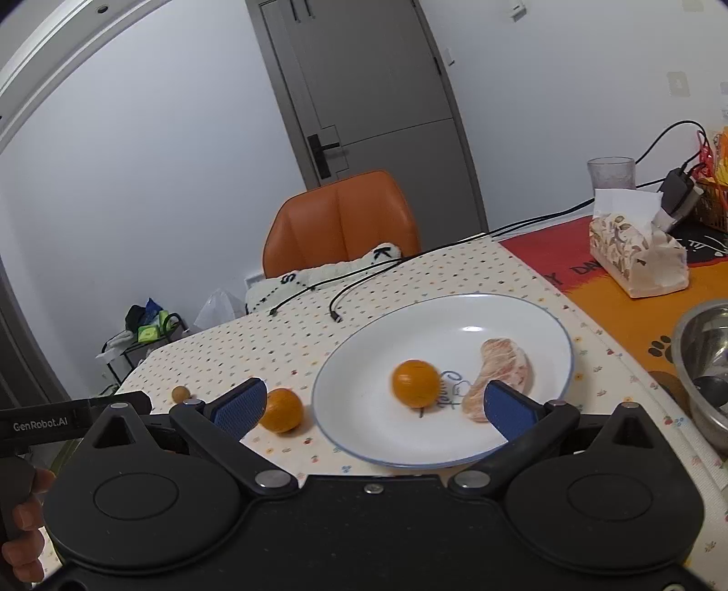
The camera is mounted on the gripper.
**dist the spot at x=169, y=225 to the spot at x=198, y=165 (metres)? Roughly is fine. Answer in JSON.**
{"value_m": 0.4}

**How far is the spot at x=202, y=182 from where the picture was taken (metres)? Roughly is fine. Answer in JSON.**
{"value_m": 1.6}

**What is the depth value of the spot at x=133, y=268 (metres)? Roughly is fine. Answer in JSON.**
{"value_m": 1.7}

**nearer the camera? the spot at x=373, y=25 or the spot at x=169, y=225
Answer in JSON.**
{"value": "spot at x=373, y=25"}

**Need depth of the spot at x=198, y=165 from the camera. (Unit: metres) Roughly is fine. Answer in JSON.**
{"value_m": 1.6}

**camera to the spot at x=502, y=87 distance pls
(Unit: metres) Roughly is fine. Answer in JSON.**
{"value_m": 1.1}

